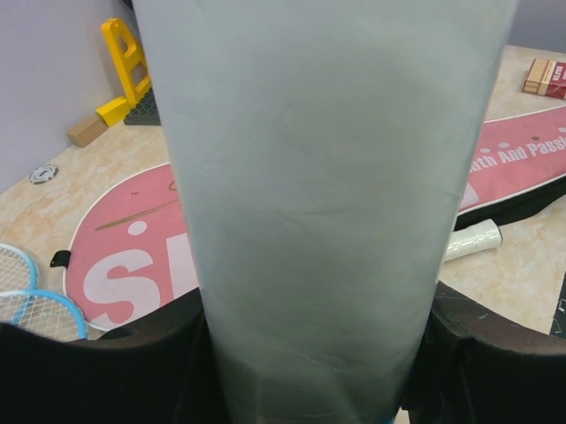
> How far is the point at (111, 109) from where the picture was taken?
approx. 26.0 inches
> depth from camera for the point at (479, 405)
approx. 2.4 inches
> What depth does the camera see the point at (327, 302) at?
approx. 2.7 inches
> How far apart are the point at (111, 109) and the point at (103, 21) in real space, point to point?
approx. 5.2 inches
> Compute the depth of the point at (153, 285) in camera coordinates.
approx. 15.9 inches
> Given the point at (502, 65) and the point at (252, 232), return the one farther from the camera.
the point at (502, 65)
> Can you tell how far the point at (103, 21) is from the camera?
approx. 24.7 inches
